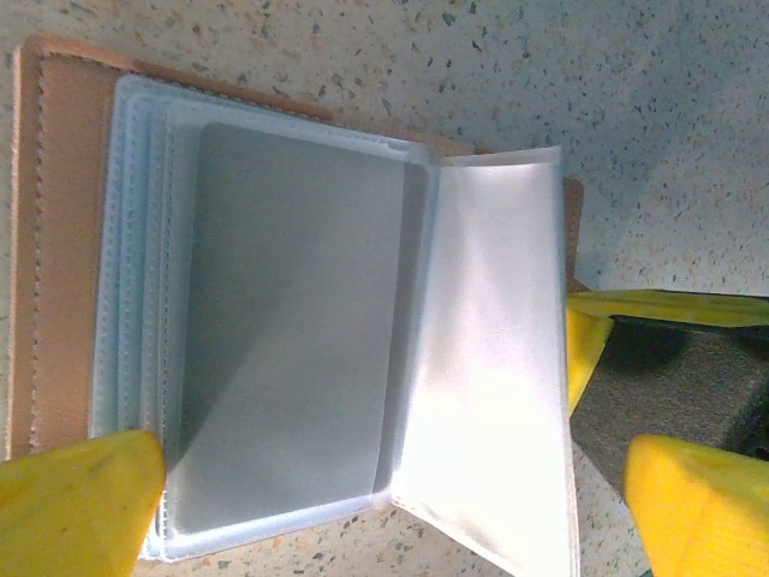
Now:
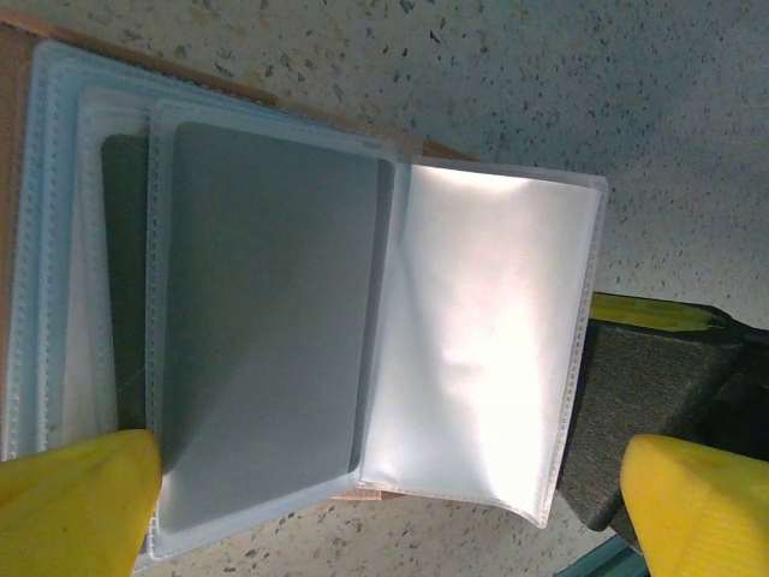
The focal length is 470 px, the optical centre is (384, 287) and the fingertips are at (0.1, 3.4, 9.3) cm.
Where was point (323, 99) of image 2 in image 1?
[373, 113]
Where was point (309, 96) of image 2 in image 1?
[359, 112]
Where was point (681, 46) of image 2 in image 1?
[731, 33]
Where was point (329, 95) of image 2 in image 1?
[379, 109]
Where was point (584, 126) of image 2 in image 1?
[631, 123]
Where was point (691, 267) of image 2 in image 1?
[753, 262]
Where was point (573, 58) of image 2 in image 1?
[616, 55]
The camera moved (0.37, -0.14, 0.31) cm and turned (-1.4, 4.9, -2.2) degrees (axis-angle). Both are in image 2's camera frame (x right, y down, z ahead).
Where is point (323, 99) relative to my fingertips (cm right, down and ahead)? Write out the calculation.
Match in image 1: (373, 113)
Lens distortion: small
Corrected for the turn = (373, 113) rotated by (1.4, -4.9, 2.2) degrees = (339, 98)
Parallax in x = 339 - 323 = 16 px
Pixels from centre = 339 - 384 = -45 px
Depth = (focal length × move right - pixels from centre × move ahead) / parallax = (470 × 0.37 - (-45) × 0.31) / 16 = (173.9 - (-13.95)) / 16 = 187.85 / 16 = 11.7 cm
Right of the camera = (x - centre x) × depth / focal length = (323 - 384) × 11.7 / 470 = -1.5 cm
Down from the camera = (y - centre y) × depth / focal length = (99 - 287) × 11.7 / 470 = -4.7 cm
Offset = (right, down, depth) - fingertips = (-1.5, -4.7, 11.7) - (0.1, 3.4, 9.3) = (-1.6, -8.1, 2.4) cm
Between the fingers? no
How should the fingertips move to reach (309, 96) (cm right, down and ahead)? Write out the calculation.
Match in image 1: (359, 112)
Lens distortion: small
Corrected for the turn = (359, 112) rotated by (1.4, -4.9, 2.2) degrees = (325, 96)
Parallax in x = 325 - 309 = 16 px
Pixels from centre = 325 - 384 = -59 px
Depth = (focal length × move right - pixels from centre × move ahead) / parallax = (470 × 0.37 - (-59) × 0.31) / 16 = (173.9 - (-18.29)) / 16 = 192.19 / 16 = 12.0 cm
Right of the camera = (x - centre x) × depth / focal length = (309 - 384) × 12.0 / 470 = -1.9 cm
Down from the camera = (y - centre y) × depth / focal length = (96 - 287) × 12.0 / 470 = -4.9 cm
Offset = (right, down, depth) - fingertips = (-1.9, -4.9, 12.0) - (0.1, 3.4, 9.3) = (-2.0, -8.3, 2.7) cm
Between the fingers? no
